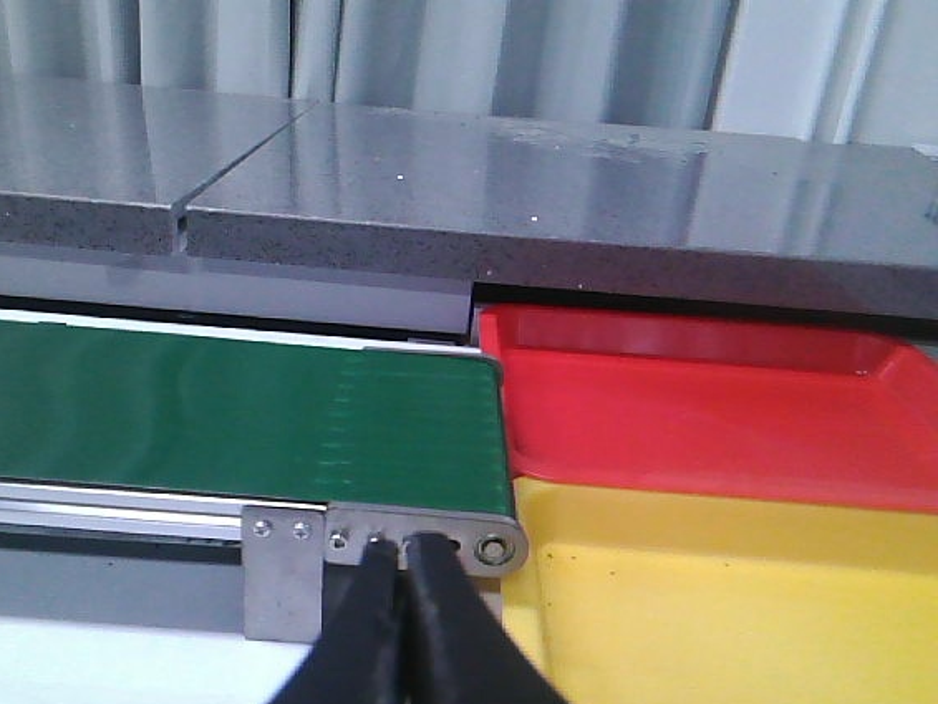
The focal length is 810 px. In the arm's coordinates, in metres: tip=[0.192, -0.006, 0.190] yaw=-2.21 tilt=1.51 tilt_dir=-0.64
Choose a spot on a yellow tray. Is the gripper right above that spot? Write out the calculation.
Yellow tray: at (739, 630)
Spot straight below the gripper: below the image
Error right in the image ≈ 0.148 m
Error up in the image ≈ 0.198 m
Image right, in the arm's axes = (cos(yaw), sin(yaw)) = (cos(-2.21), sin(-2.21)) = (-0.597, -0.803)
Image up, in the arm's axes = (-sin(yaw), cos(yaw)) = (0.803, -0.597)
Move = error right × image right + error up × image up = 0.148 × (-0.597, -0.803) + 0.198 × (0.803, -0.597) = (0.071, -0.237) m
Target = tip + move = (0.192, -0.006) + (0.071, -0.237) = (0.263, -0.243) m
Distance to move = √(0.071² + (-0.237)²) = 0.247 m
Lined up (within 0.02 m)? 0.247 ≥ 0.02, so no
